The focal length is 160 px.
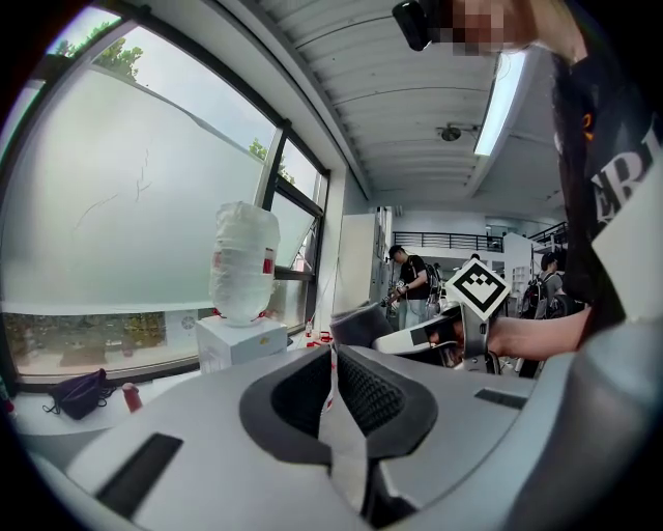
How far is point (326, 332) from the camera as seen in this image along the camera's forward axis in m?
1.538

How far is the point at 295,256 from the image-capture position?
1.786 metres

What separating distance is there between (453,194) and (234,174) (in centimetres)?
332.5

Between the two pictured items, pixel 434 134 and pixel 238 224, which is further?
pixel 434 134

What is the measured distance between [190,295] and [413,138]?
280.5 centimetres

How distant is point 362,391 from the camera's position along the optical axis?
74mm

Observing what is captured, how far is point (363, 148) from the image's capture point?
1.937 m

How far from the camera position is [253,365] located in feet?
0.232

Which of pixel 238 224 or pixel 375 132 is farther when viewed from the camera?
pixel 375 132

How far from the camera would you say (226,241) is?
50.0 cm

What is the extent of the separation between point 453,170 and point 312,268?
2678 millimetres

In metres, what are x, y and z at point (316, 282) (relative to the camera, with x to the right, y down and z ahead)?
(-0.233, 0.198, 1.982)

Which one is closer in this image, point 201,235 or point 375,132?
point 201,235

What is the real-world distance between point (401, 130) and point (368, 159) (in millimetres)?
720

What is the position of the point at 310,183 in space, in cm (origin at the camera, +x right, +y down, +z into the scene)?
(-33.5, -115.4, 198.0)

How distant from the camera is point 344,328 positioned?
7.97 inches

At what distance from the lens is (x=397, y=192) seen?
2.834 metres

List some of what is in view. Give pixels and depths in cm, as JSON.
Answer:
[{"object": "dispenser", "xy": [243, 338], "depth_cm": 47.3}]
